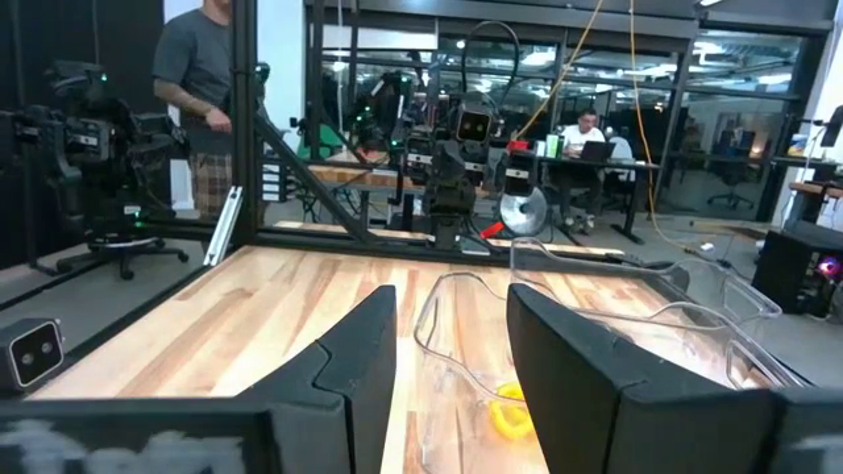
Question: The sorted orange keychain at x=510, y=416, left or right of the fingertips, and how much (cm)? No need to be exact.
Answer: Right 7cm

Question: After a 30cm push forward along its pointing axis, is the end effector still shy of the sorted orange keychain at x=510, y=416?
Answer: No

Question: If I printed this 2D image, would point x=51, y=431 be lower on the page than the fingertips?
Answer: Yes

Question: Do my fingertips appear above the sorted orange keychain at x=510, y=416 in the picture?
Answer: Yes

